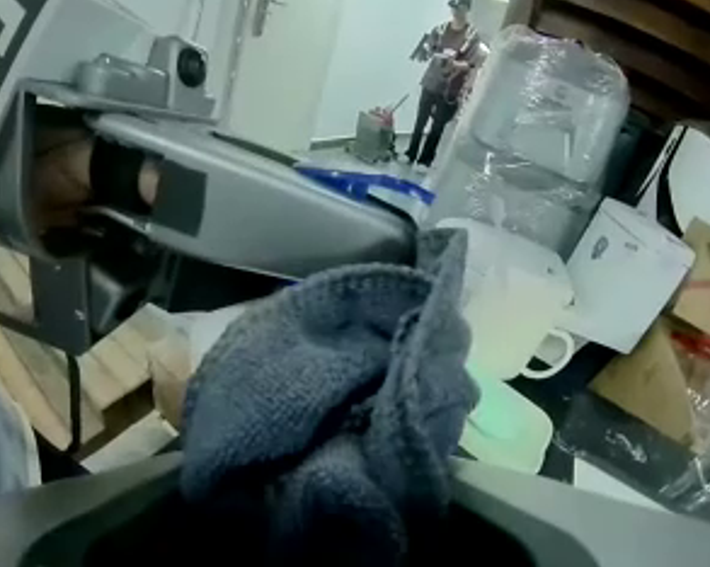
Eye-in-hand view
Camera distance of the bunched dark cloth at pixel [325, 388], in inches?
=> 2.9 in.
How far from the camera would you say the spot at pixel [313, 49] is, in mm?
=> 2215 mm from the camera.
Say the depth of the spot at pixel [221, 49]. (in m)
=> Approximately 1.635 m.
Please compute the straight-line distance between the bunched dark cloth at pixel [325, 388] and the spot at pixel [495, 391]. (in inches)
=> 12.0 in or so.
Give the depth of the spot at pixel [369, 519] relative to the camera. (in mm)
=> Roughly 67 mm.
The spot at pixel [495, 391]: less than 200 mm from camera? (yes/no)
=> no
